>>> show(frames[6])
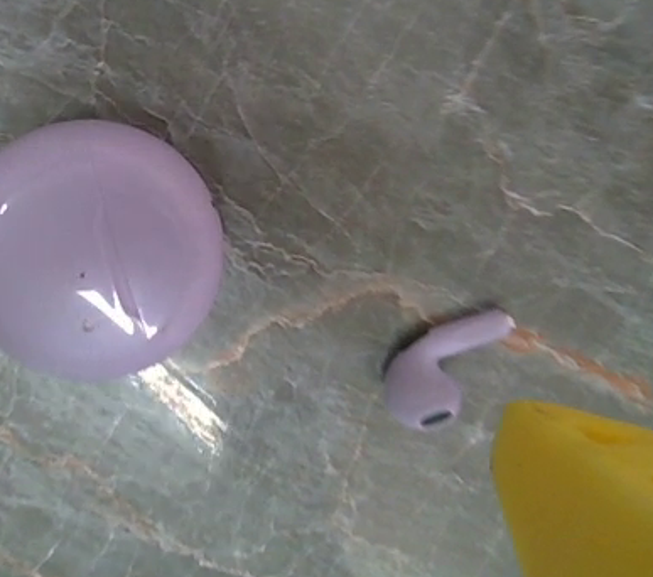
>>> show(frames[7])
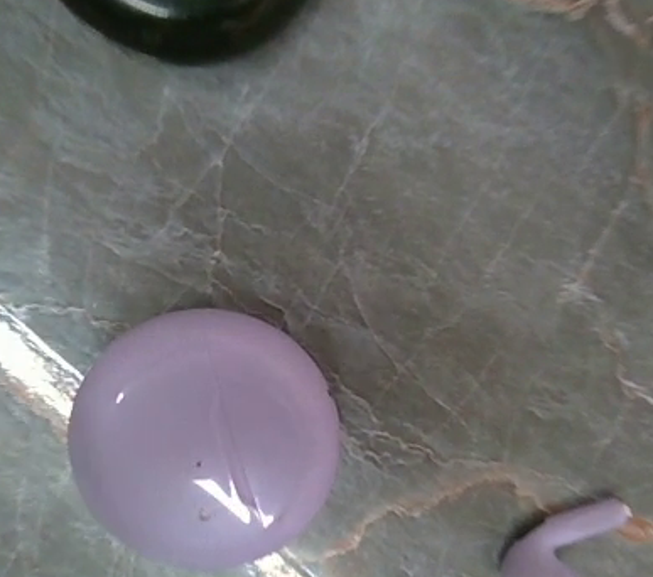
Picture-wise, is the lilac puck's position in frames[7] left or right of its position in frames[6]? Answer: right
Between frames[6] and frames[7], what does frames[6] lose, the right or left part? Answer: left
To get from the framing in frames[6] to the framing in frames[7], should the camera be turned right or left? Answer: left
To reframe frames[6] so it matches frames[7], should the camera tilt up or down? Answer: up
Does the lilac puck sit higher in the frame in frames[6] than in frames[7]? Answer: yes
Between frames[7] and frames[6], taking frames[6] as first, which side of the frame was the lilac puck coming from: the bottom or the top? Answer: the top
